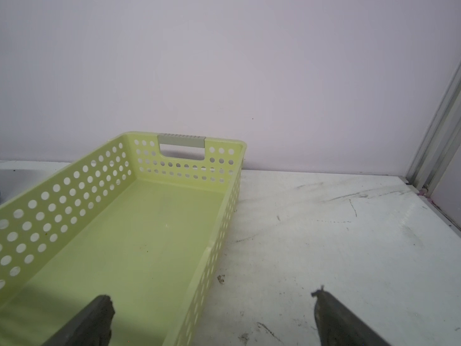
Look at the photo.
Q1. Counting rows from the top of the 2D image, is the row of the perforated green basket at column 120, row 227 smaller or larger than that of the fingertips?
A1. smaller

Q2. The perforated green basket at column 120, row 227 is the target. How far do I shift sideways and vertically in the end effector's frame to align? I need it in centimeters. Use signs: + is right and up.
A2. -12, -9

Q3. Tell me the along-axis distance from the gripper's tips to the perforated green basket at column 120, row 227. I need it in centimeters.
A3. 17

